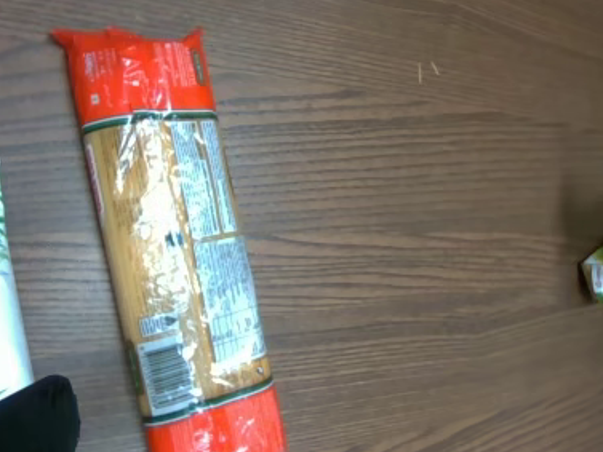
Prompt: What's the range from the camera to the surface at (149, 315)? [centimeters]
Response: about 31.7 cm

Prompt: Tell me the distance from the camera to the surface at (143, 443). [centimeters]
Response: about 33.5 cm

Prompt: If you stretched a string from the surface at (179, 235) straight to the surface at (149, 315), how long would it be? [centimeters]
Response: about 5.1 cm

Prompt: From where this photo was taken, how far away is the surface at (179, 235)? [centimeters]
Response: about 32.5 cm

